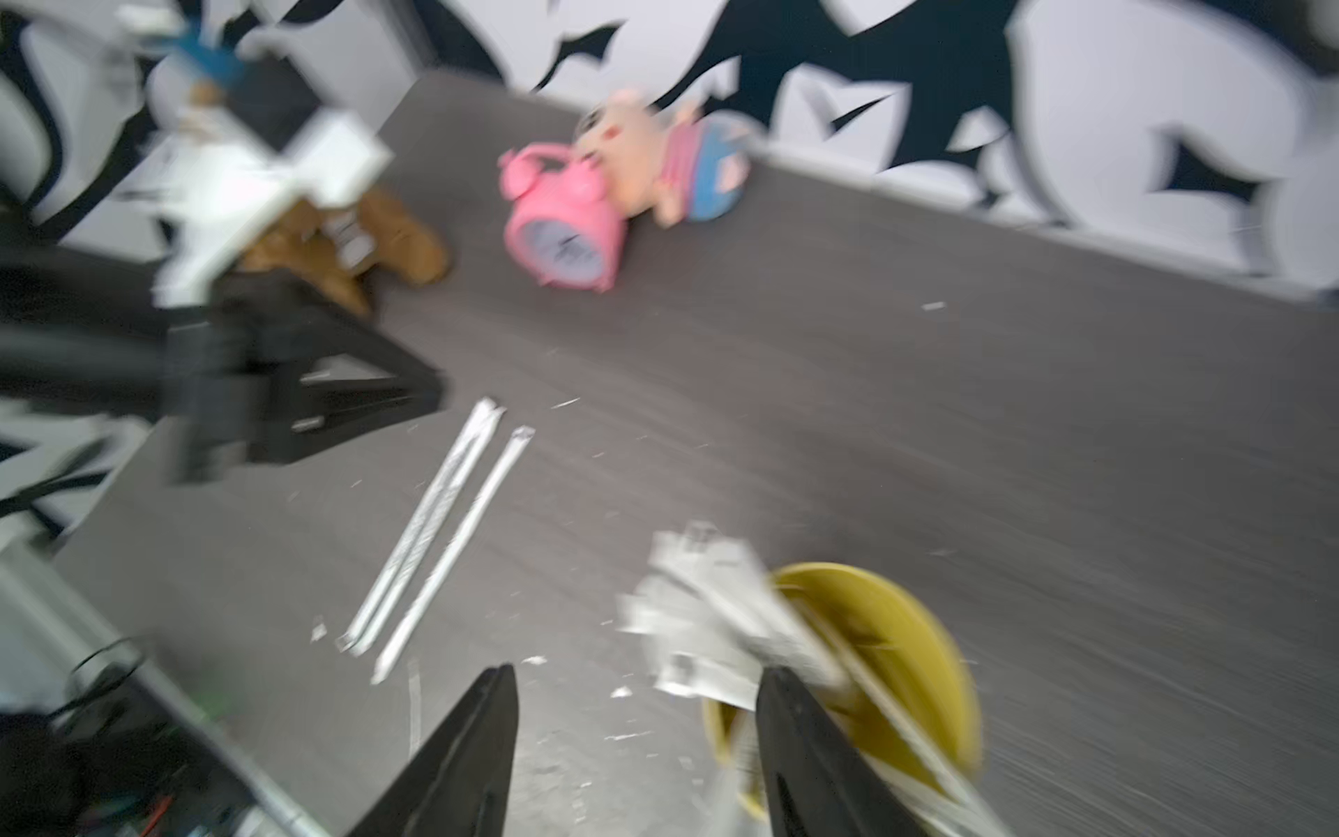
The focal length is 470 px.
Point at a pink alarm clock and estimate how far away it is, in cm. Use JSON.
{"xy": [565, 224], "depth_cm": 42.0}
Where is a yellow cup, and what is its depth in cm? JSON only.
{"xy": [904, 655], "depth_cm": 25.2}
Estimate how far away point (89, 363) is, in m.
0.166
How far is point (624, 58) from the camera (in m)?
0.529
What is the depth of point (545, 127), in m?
0.592
